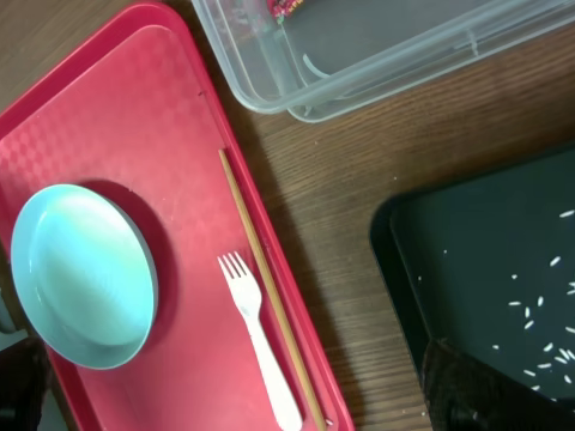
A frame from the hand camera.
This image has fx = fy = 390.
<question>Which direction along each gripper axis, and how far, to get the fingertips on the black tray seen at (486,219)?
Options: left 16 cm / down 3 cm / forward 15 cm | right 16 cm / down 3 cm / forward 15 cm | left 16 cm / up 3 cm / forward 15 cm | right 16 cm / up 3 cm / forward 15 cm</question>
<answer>right 16 cm / down 3 cm / forward 15 cm</answer>
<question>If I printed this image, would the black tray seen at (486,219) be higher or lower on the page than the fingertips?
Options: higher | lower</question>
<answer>higher</answer>
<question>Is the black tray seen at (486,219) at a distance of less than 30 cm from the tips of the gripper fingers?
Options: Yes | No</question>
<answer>Yes</answer>
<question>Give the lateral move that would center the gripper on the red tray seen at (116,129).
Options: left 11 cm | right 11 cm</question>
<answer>left 11 cm</answer>
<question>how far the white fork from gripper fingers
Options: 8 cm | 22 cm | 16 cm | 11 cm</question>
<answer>22 cm</answer>
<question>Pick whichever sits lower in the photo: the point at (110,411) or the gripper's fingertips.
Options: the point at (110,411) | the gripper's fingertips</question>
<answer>the point at (110,411)</answer>
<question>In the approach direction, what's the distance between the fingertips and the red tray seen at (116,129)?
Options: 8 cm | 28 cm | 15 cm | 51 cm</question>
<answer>28 cm</answer>
